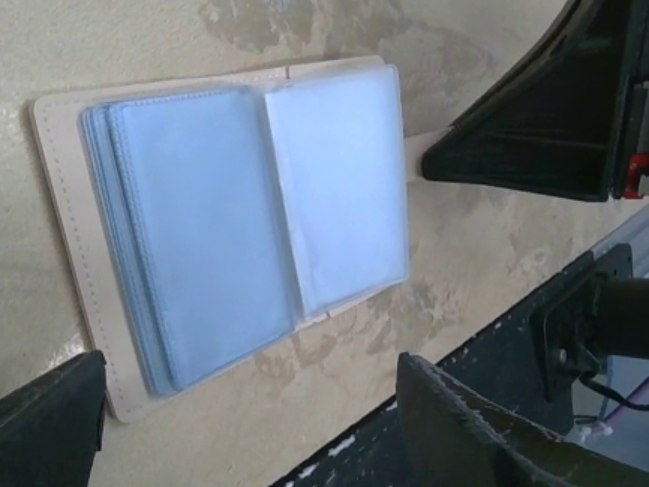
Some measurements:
1. Tell me the distance between pixel x=258, y=363 and pixel x=134, y=236. Answer in cm. Format: JSON
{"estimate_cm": 7.9}
2. What depth would a depth sensor at the camera report for pixel x=258, y=363, in cm? Format: JSON
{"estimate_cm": 22.9}
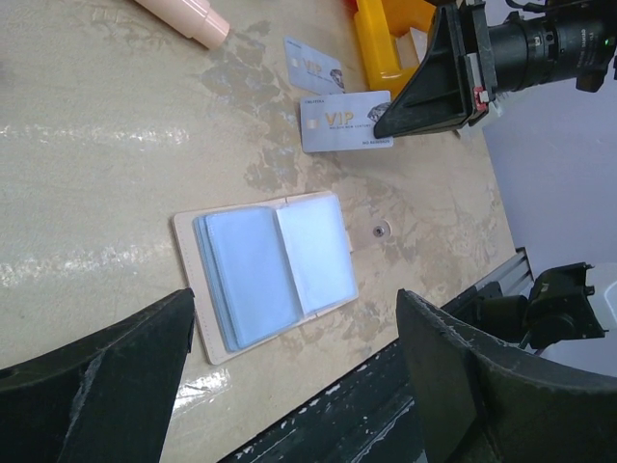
3. Tell me the distance between pixel x=39, y=449 and pixel x=415, y=183. Answer in cm. Format: JSON
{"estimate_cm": 48.3}
4. What depth would a depth sensor at the camera report for pixel x=481, y=383, in cm? Format: JSON
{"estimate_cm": 7.5}
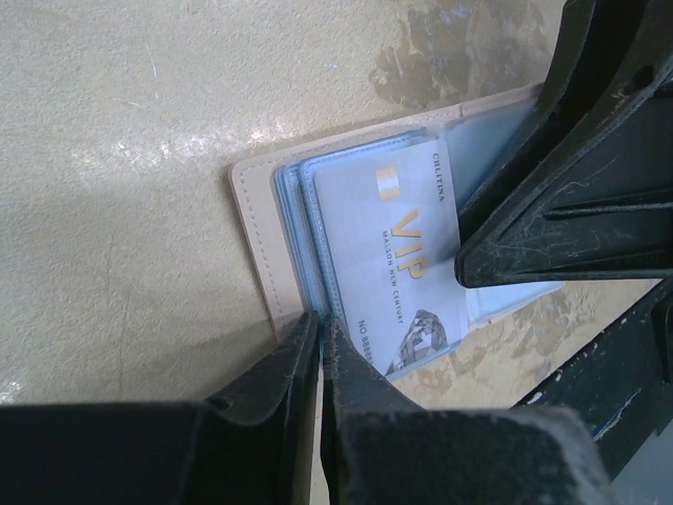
5. Tell me the distance between pixel x=634, y=105 and pixel x=301, y=164. Answer in cm. Format: JSON
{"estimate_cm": 10.2}
6. What depth would a depth sensor at the camera report for pixel x=301, y=164, in cm? Format: JSON
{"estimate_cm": 13.6}
